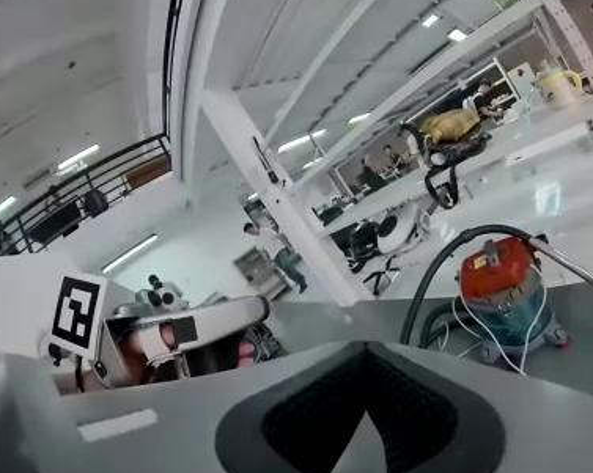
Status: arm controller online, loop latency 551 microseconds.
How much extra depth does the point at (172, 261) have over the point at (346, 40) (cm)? 388 centimeters
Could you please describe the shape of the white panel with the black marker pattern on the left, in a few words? Flat and roughly square
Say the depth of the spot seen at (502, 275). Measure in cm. 58 centimeters
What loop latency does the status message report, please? 551 microseconds
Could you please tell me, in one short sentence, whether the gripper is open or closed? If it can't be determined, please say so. I can't tell for certain whether the gripper is open or closed from this view.
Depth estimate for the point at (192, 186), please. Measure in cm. 401 centimeters
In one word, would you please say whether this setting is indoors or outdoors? Indoors
